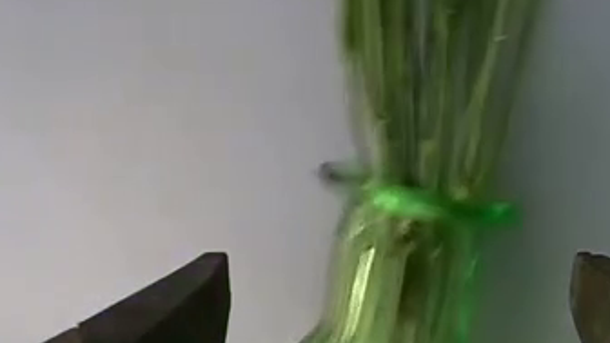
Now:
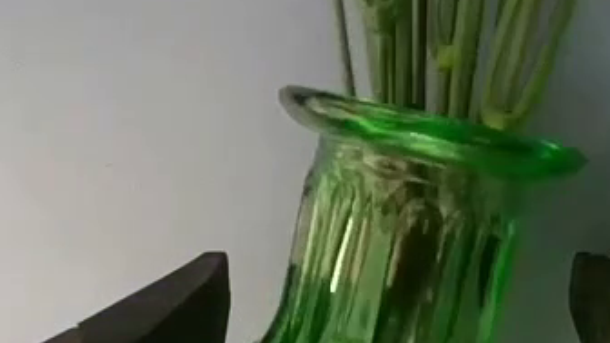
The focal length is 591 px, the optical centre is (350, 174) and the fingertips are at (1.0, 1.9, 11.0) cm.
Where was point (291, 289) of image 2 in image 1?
[330, 297]
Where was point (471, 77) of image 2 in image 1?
[448, 153]
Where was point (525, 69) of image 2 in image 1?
[483, 149]
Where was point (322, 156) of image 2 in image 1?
[347, 215]
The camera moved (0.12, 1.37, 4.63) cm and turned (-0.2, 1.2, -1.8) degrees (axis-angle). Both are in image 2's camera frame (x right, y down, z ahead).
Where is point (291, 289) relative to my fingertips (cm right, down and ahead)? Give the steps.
Match in image 1: (330, 297)
Lens distortion: small
With the camera's turn undone = (330, 297) rotated by (0.2, -1.2, 1.8) degrees = (314, 294)
Disparity in x = 314 - 291 = 23 px
Pixels from centre = 314 - 350 = -36 px
Depth = (focal length * move right - pixels from centre * move ahead) / disparity = (591 * 0.12 - (-36) * 4.63) / 23 = (70.92 - (-166.68)) / 23 = 237.6 / 23 = 10.3 cm
Right of the camera = (x - centre x) * depth / focal length = (291 - 350) * 10.3 / 591 = -1.0 cm
Down from the camera = (y - centre y) * depth / focal length = (289 - 174) * 10.3 / 591 = 2.0 cm
From the fingertips = (right, down, depth) - fingertips = (-1.0, 2.0, 10.3) - (1.0, 1.9, 11.0) = (-2.0, 0.1, -0.7) cm
Would closing now pinch that exact spot? maybe
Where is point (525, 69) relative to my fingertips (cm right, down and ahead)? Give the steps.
Match in image 1: (483, 149)
Lens distortion: small
With the camera's turn undone = (483, 149) rotated by (0.2, -1.2, 1.8) degrees = (471, 151)
Disparity in y = 151 - 69 = 82 px
Pixels from centre = 151 - 174 = -23 px
Depth = (focal length * move down - pixels from centre * move ahead) / disparity = (591 * 1.37 - (-23) * 4.63) / 82 = (809.67 - (-106.49)) / 82 = 916.16 / 82 = 11.2 cm
Right of the camera = (x - centre x) * depth / focal length = (525 - 350) * 11.2 / 591 = 3.3 cm
Down from the camera = (y - centre y) * depth / focal length = (69 - 174) * 11.2 / 591 = -2.0 cm
From the fingertips = (right, down, depth) - fingertips = (3.3, -2.0, 11.2) - (1.0, 1.9, 11.0) = (2.3, -3.9, 0.2) cm
Would closing now pinch that exact spot? no
